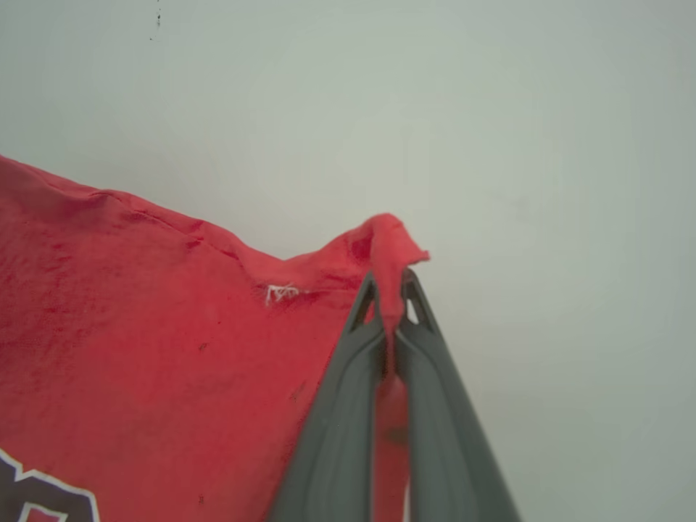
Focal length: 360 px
**how far apart the spot at pixel (694, 36) and the spot at pixel (644, 278)
I need it in cm.**
20.2 cm.

**how far away is the spot at pixel (627, 196) from the spot at pixel (607, 69)
I need it in cm.**
10.9 cm.

**Measure the spot at pixel (383, 115) to the spot at pixel (609, 164), straight line. I need it in cm.**
20.4 cm.

